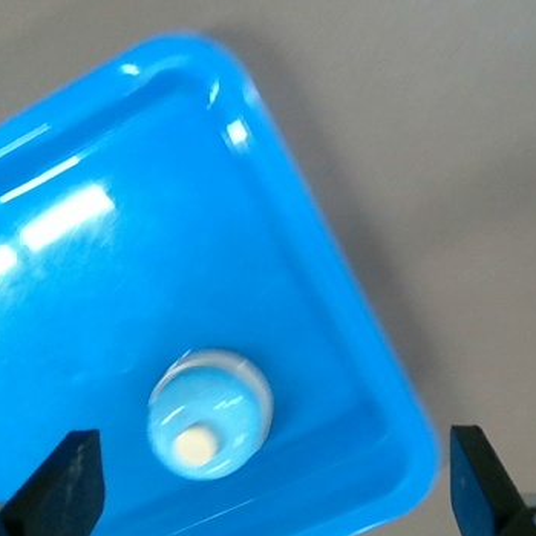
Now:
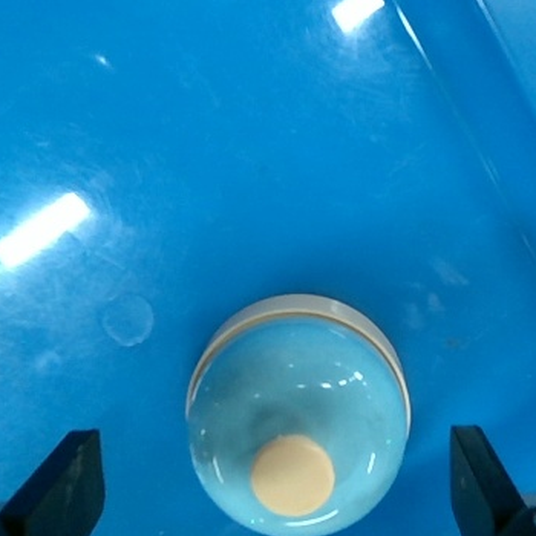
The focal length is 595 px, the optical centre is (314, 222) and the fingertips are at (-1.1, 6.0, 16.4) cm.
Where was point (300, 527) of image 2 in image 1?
[200, 474]
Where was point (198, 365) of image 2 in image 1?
[159, 382]
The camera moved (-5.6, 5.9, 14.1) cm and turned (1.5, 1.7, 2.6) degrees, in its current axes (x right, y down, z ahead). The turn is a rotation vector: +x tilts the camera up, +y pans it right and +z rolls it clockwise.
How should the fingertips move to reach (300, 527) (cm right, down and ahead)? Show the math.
Same point in image 1: (200, 474)
Lens distortion: small
Corrected for the turn = (200, 474) rotated by (-1.5, -1.7, -2.6) degrees = (192, 500)
Disparity in x = 192 - 300 = -108 px
Pixels from centre = 192 - 314 = -122 px
Depth = (focal length * move right - pixels from centre * move ahead) / disparity = (595 * (-5.6) - (-122) * 14.1) / (-108) = (-3332 - (-1720.2)) / (-108) = -1611.8 / (-108) = 14.9 cm
Right of the camera = (x - centre x) * depth / focal length = (300 - 314) * 14.9 / 595 = -0.4 cm
Down from the camera = (y - centre y) * depth / focal length = (527 - 222) * 14.9 / 595 = 7.6 cm
From the fingertips = (right, down, depth) - fingertips = (-0.4, 7.6, 14.9) - (-1.1, 6.0, 16.4) = (0.7, 1.6, -1.5) cm
Between the fingers? maybe
